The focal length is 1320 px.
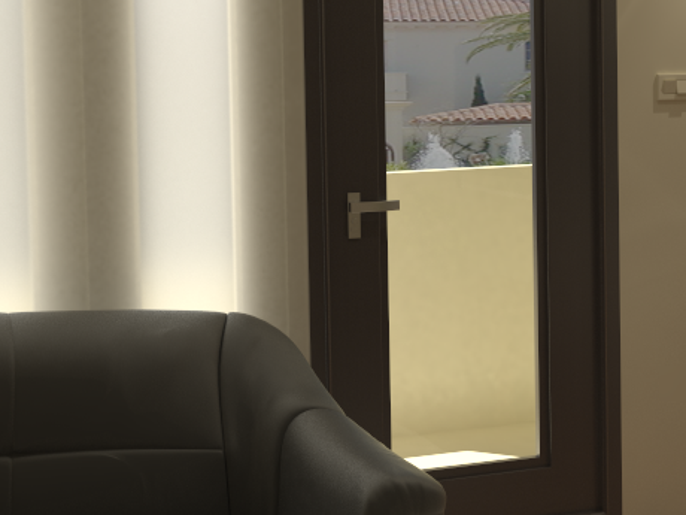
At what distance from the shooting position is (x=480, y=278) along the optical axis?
399 centimetres

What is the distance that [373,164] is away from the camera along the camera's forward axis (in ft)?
12.4

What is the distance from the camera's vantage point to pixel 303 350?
3.73 metres

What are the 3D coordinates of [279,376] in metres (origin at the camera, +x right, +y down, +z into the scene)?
(-0.16, 0.29, 3.32)

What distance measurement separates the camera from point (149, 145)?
3.51 m

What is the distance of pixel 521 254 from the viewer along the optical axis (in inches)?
159

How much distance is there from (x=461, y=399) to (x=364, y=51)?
1.08m

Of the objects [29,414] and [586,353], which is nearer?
[29,414]

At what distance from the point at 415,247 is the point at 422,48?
0.58m

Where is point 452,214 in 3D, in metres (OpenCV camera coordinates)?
(0.32, -0.13, 3.94)

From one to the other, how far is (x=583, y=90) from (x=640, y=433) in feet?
3.53

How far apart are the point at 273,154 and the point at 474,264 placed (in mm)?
744

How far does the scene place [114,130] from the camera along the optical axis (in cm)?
347

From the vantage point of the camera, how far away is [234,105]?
358 cm

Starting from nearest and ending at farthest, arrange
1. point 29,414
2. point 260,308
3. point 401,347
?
point 29,414 → point 260,308 → point 401,347

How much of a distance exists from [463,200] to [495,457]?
0.79 metres

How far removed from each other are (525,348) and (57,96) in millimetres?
1617

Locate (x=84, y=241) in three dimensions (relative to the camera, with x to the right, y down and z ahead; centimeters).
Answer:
(-68, -4, 347)

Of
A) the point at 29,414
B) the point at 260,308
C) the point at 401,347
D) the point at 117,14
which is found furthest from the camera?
the point at 401,347

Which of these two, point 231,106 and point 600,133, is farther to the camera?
point 600,133

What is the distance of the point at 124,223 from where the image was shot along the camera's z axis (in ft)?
11.5

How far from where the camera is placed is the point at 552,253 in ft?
13.2

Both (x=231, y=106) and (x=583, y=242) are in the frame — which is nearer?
(x=231, y=106)
